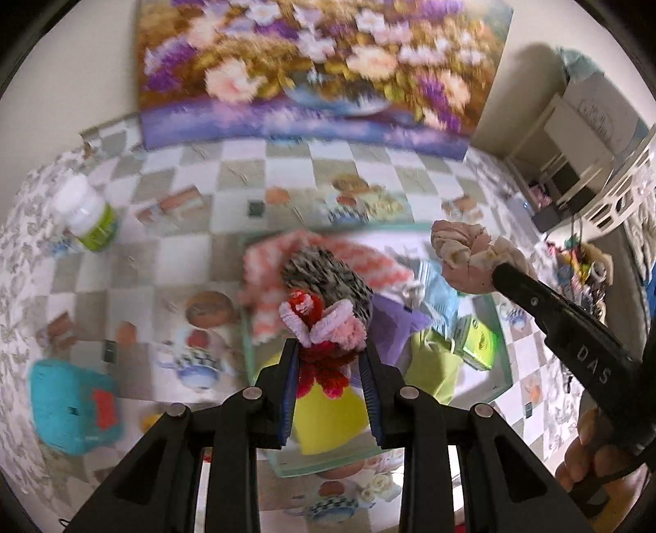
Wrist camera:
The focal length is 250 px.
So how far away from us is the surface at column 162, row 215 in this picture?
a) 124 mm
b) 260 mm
b

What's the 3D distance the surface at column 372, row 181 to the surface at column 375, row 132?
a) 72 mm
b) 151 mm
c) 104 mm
c

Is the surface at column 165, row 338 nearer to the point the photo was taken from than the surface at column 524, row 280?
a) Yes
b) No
b

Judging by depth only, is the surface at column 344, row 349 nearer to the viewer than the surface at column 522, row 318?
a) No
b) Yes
b

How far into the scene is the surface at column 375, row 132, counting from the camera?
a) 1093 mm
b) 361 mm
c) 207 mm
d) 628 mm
b

